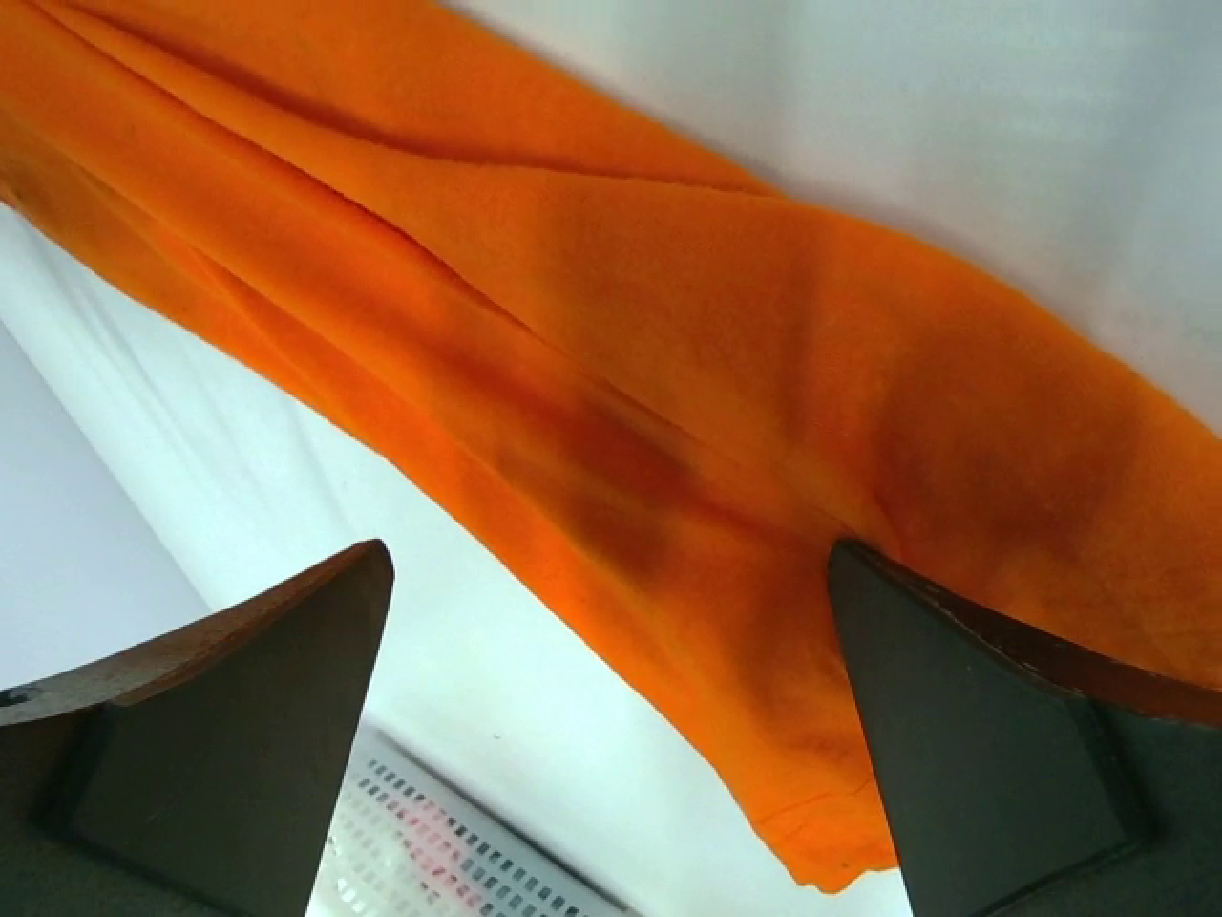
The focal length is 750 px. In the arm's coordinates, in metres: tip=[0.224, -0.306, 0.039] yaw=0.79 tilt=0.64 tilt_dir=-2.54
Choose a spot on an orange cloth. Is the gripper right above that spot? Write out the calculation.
Orange cloth: pixel (669, 377)
Spot straight below the gripper: (657, 502)
Offset right in the image: about -0.001 m
Offset up in the image: about 0.030 m
Image right, in the arm's axes = (cos(yaw), sin(yaw)) = (cos(0.79), sin(0.79)) = (0.704, 0.710)
Image up, in the arm's axes = (-sin(yaw), cos(yaw)) = (-0.710, 0.704)
Move = offset right * image right + offset up * image up = -0.001 * (0.704, 0.710) + 0.030 * (-0.710, 0.704) = (-0.022, 0.020) m
Goal = tip + move = (0.224, -0.306) + (-0.022, 0.020) = (0.202, -0.286) m
Length of the move = sqrt((-0.022)^2 + 0.020^2) = 0.030 m
Lined up (within 0.02 m)? 0.030 >= 0.02, so no
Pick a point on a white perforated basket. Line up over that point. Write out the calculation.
White perforated basket: pixel (413, 849)
Spot straight below the gripper: (657, 502)
Offset right in the image: about -0.148 m
Offset up in the image: about -0.386 m
Image right, in the arm's axes = (cos(yaw), sin(yaw)) = (cos(0.79), sin(0.79)) = (0.704, 0.710)
Image up, in the arm's axes = (-sin(yaw), cos(yaw)) = (-0.710, 0.704)
Move = offset right * image right + offset up * image up = -0.148 * (0.704, 0.710) + (-0.386) * (-0.710, 0.704) = (0.170, -0.377) m
Goal = tip + move = (0.224, -0.306) + (0.170, -0.377) = (0.394, -0.683) m
Length of the move = sqrt(0.170^2 + (-0.377)^2) = 0.414 m
Lined up already (within 0.02 m)? 0.414 >= 0.02, so no
